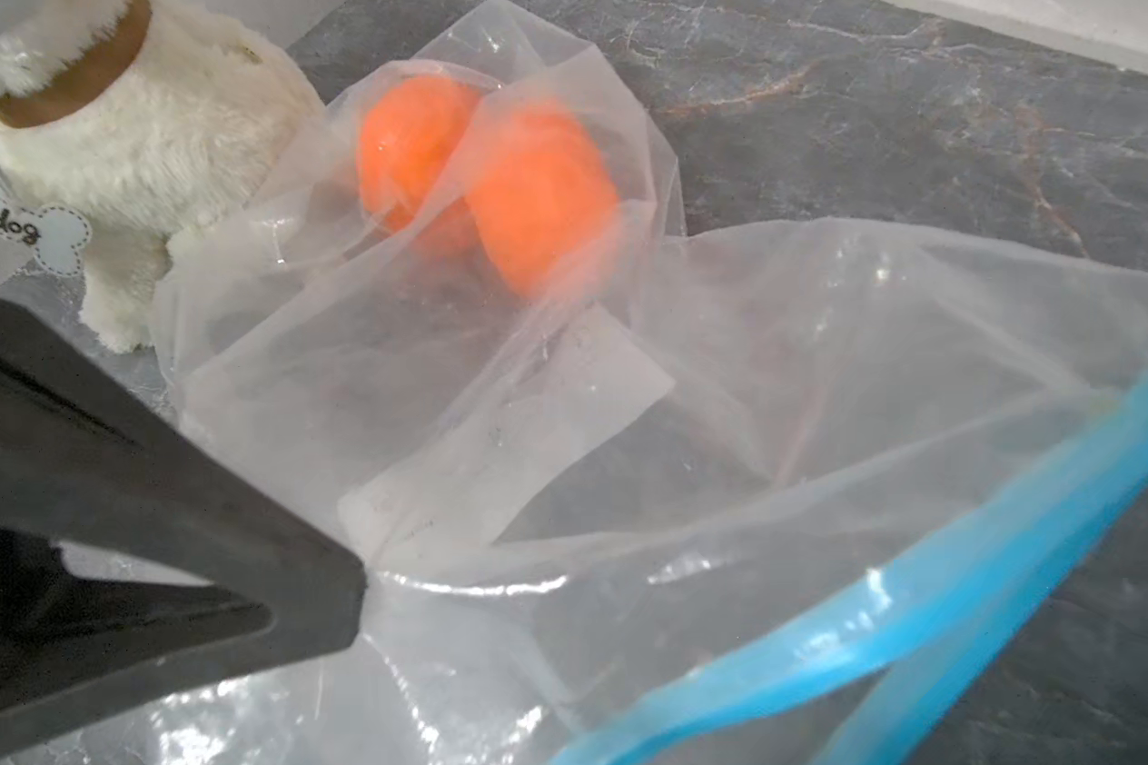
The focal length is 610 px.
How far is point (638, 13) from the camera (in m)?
0.36
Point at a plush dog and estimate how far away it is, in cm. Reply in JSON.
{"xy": [139, 107], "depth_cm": 25.0}
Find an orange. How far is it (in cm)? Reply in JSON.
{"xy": [539, 198], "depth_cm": 25.6}
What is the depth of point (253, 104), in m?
0.27
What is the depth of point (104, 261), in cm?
29.6
